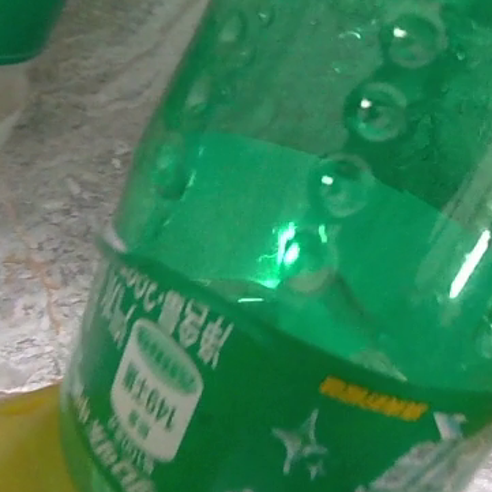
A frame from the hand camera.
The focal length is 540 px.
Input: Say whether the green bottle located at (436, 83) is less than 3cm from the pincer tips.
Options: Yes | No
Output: No
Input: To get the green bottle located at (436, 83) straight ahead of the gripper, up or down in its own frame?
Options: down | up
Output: up
